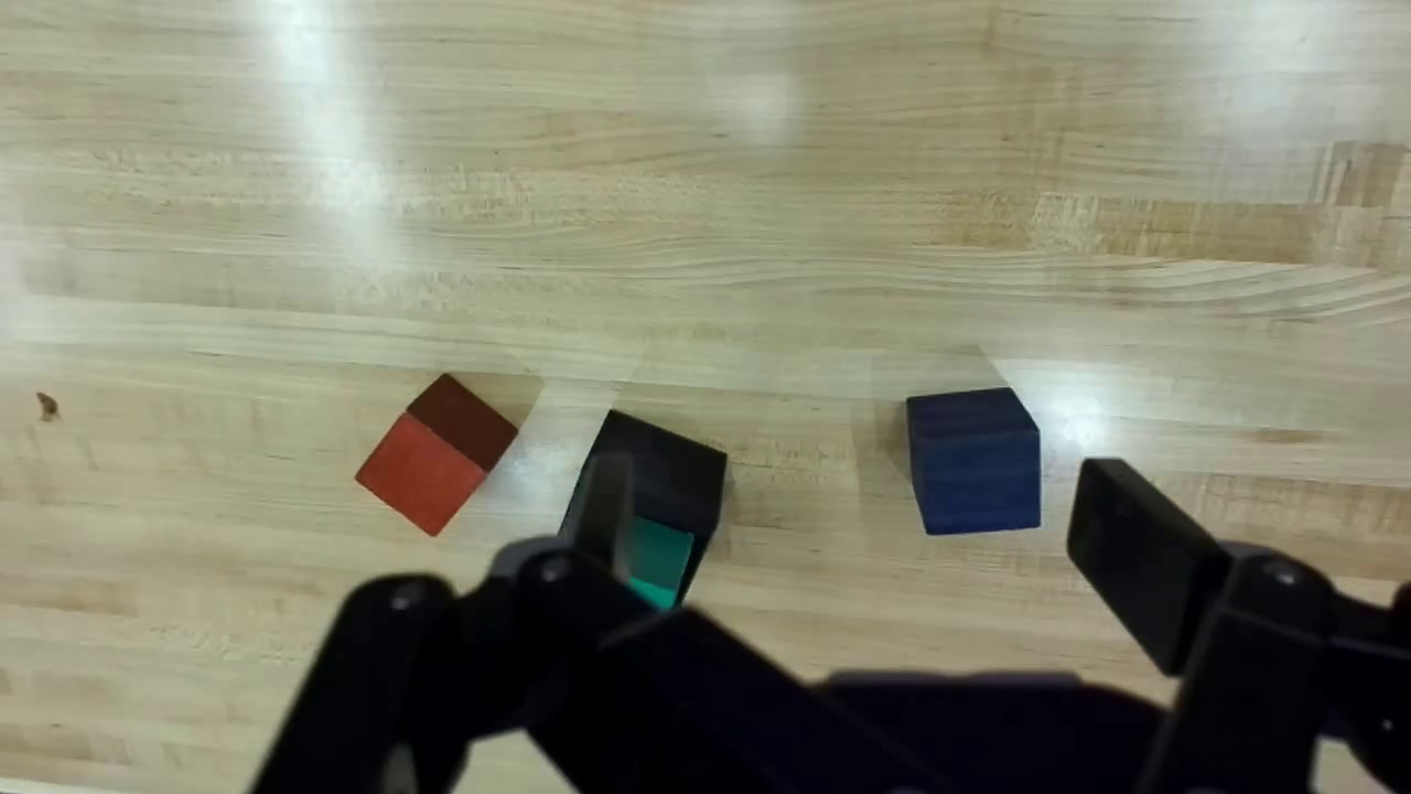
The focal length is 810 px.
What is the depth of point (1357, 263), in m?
0.356
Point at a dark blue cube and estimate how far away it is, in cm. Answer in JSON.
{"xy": [972, 431], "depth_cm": 35.7}
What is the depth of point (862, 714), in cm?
8.1
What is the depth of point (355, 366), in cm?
42.8
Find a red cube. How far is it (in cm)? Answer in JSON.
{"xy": [433, 459], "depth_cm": 38.7}
